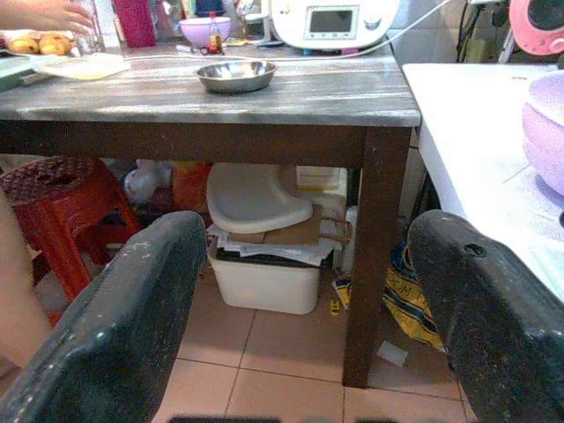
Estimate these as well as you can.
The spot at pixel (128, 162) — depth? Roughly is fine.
48 inches
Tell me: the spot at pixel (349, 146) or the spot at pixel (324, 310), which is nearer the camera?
The spot at pixel (349, 146)
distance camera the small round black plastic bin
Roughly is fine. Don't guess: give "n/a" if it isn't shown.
n/a
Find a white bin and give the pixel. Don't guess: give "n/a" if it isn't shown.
(264, 256)
